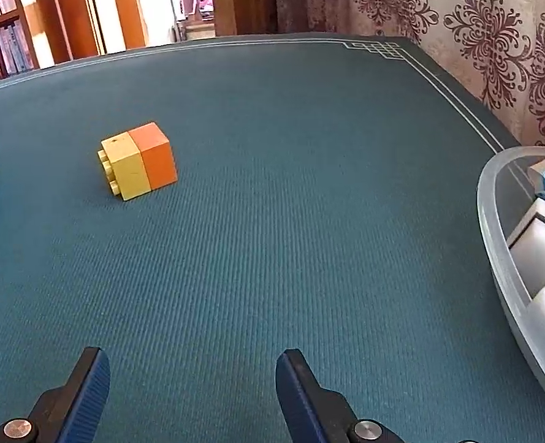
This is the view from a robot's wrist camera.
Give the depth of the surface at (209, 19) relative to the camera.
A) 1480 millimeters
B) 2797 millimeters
B) 2797 millimeters
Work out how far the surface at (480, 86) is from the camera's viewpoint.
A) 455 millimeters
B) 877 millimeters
A) 455 millimeters
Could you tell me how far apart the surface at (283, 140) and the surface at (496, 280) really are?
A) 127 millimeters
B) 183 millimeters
B) 183 millimeters
